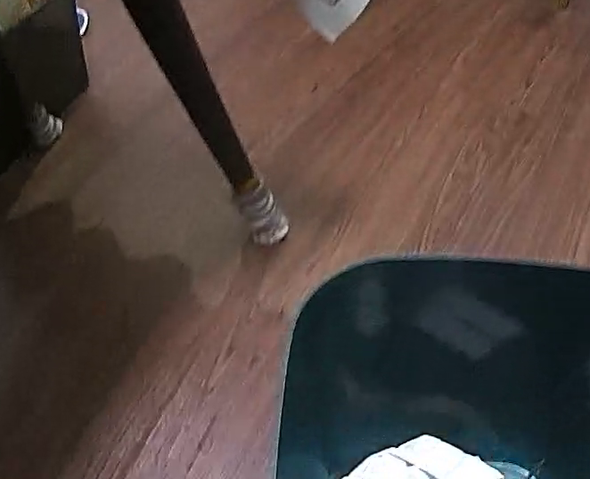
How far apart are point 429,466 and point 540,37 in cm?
109.2

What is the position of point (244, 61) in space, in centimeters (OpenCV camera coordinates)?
(-10.8, -33.7, 100.0)

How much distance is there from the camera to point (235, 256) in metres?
0.68

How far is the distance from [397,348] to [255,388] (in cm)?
26.0

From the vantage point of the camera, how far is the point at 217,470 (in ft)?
1.66

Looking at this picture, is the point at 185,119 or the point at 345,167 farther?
the point at 185,119

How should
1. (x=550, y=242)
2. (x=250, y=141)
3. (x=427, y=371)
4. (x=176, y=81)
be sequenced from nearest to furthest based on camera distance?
(x=427, y=371)
(x=176, y=81)
(x=550, y=242)
(x=250, y=141)

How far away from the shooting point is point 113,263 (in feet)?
2.33

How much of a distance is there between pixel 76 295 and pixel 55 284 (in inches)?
1.81

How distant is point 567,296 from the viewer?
284mm

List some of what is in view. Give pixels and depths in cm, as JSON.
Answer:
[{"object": "dark teal trash bin", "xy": [503, 359], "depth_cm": 34.3}]

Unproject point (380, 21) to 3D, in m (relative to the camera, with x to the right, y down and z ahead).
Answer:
(0.145, -0.452, 1.058)

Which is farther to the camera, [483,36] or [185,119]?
[483,36]

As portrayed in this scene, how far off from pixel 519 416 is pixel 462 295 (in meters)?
0.18

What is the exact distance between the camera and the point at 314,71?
944mm

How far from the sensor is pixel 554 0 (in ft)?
3.68

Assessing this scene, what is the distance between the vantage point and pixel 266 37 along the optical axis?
1.06 metres

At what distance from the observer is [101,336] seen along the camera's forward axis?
0.64 metres
